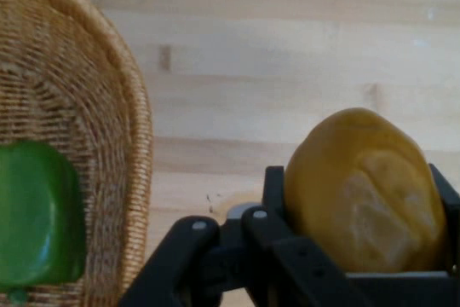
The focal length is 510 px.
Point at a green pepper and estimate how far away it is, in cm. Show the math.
Location: (28, 213)
Opposite edges: (33, 141), (33, 286)
Size in the image = 286 - 141 = 145 px
Actual size ≈ 7.8 cm
Distance = focal length * actual size / size in the image = 510 * 7.8 / 145 = 27.4 cm
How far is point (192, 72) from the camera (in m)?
0.372
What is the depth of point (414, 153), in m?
0.152
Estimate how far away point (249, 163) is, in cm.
35.1
